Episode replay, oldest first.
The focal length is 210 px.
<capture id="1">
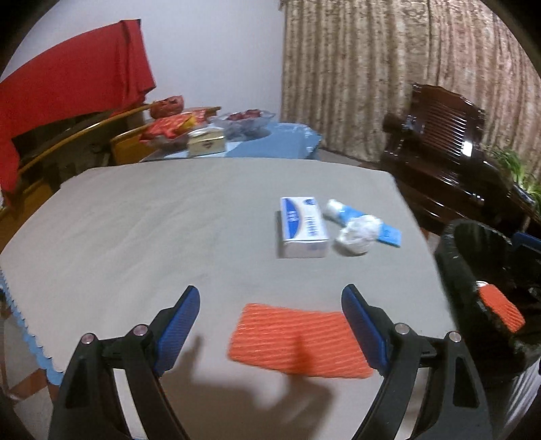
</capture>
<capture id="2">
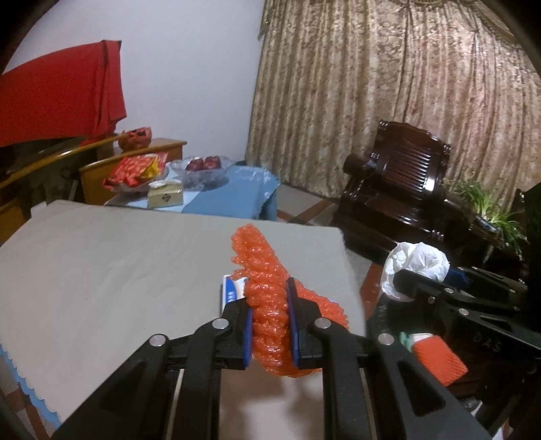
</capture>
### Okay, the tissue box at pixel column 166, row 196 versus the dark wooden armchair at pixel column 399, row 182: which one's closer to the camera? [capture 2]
The tissue box

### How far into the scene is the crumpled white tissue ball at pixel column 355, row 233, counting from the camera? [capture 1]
0.251 metres

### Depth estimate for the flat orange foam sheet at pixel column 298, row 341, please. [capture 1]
0.170 metres

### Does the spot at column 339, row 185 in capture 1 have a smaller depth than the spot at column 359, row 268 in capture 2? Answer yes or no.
Yes

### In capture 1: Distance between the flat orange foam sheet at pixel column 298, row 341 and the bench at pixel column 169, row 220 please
0.290 metres

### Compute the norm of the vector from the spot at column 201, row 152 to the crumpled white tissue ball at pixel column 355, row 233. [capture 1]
0.524 metres

